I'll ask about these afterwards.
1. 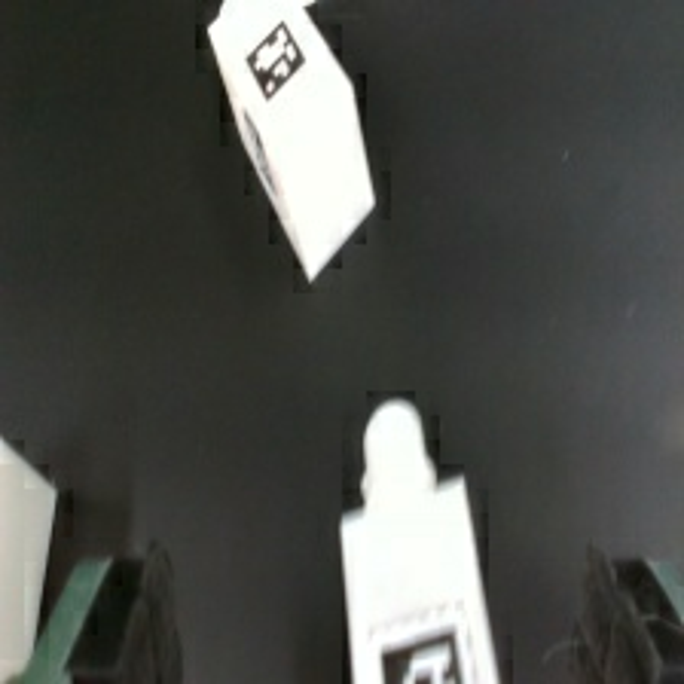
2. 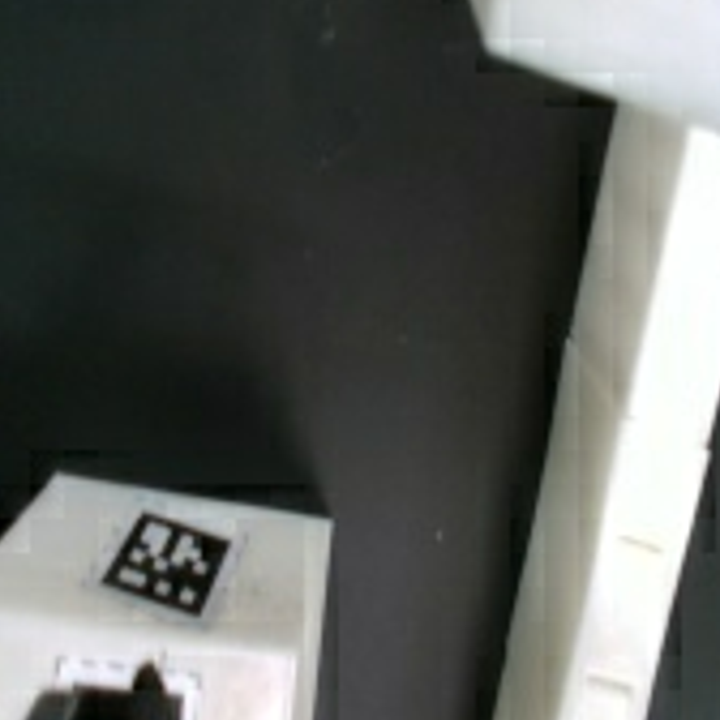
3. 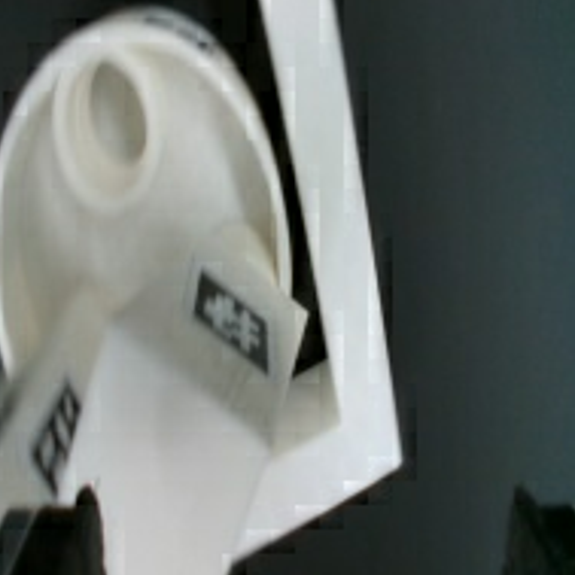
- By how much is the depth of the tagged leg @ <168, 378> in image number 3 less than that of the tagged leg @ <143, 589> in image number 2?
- 4.6 cm
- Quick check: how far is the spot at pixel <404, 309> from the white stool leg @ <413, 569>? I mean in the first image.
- 7.9 cm
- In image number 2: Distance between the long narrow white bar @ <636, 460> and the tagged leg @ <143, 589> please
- 10.3 cm
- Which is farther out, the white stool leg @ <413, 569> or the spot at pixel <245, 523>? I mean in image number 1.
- the spot at pixel <245, 523>
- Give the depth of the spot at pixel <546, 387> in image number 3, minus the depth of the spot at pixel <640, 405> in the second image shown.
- 8.6 cm
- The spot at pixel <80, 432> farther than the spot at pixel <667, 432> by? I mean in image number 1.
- 4.4 cm
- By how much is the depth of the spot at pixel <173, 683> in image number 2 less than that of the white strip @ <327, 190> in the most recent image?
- 2.7 cm
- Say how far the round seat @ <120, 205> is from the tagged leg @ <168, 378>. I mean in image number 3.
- 7.8 cm
